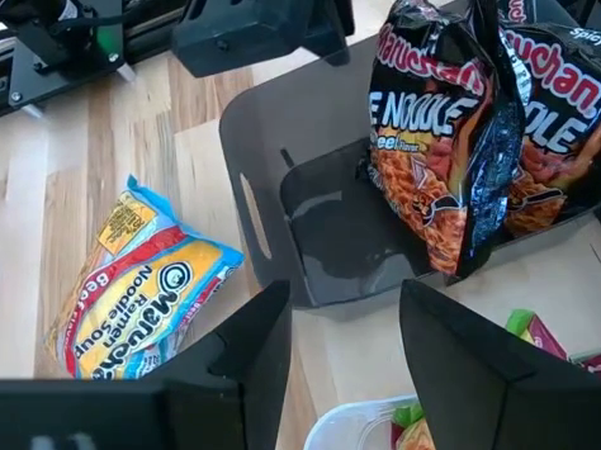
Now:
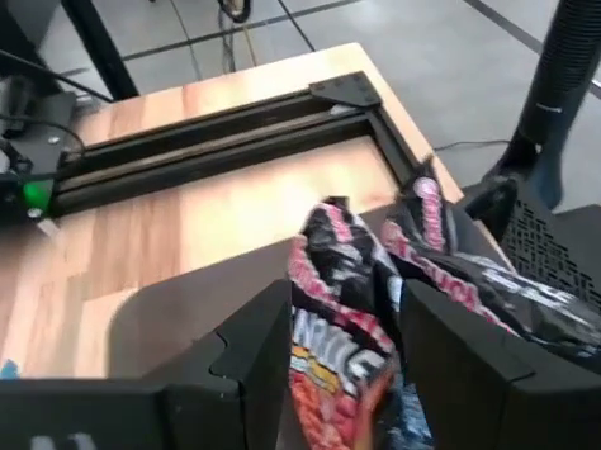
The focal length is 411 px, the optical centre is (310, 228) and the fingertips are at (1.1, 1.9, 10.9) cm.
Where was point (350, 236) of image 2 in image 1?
[437, 14]
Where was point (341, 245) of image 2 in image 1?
[431, 19]
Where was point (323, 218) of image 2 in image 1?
[408, 9]
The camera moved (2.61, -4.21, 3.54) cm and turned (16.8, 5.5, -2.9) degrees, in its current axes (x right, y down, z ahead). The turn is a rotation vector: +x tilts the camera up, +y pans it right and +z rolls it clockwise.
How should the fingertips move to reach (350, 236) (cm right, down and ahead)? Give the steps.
In image 1: (437, 14)
Lens distortion: small
Without the rotation = (437, 14) rotated by (-16.8, -5.5, 2.9) degrees = (391, 158)
Shift in y = 158 − 236 = -78 px
Pixels from centre = 158 − 228 = -70 px
Depth = (focal length × move down − pixels from centre × move ahead) ÷ shift = (411 × (-4.21) − (-70) × 3.54) ÷ (-78) = (-1730.31 − (-247.8)) ÷ (-78) = -1482.51 ÷ (-78) = 19.0 cm
Right of the camera = (x − centre x) × depth ÷ focal length = (350 − 310) × 19.0 ÷ 411 = 1.8 cm
Down from the camera = (y − centre y) × depth ÷ focal length = (236 − 228) × 19.0 ÷ 411 = 0.4 cm
From the fingertips = (right, down, depth) − fingertips = (1.8, 0.4, 19.0) − (1.1, 1.9, 10.9) = (0.7, -1.5, 8.1) cm
Between the fingers? no
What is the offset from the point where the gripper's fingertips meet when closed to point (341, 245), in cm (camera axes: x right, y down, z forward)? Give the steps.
In image 1: (431, 19)
Lens distortion: small
Without the rotation = (431, 19) rotated by (-16.8, -5.5, 2.9) degrees = (386, 162)
Shift in y = 162 − 245 = -83 px
Pixels from centre = 162 − 228 = -66 px
Depth = (focal length × move down − pixels from centre × move ahead) ÷ shift = (411 × (-4.21) − (-66) × 3.54) ÷ (-83) = (-1730.31 − (-233.64)) ÷ (-83) = -1496.67 ÷ (-83) = 18.0 cm
Right of the camera = (x − centre x) × depth ÷ focal length = (341 − 310) × 18.0 ÷ 411 = 1.4 cm
Down from the camera = (y − centre y) × depth ÷ focal length = (245 − 228) × 18.0 ÷ 411 = 0.7 cm
From the fingertips = (right, down, depth) − fingertips = (1.4, 0.7, 18.0) − (1.1, 1.9, 10.9) = (0.3, -1.2, 7.1) cm
Between the fingers? no
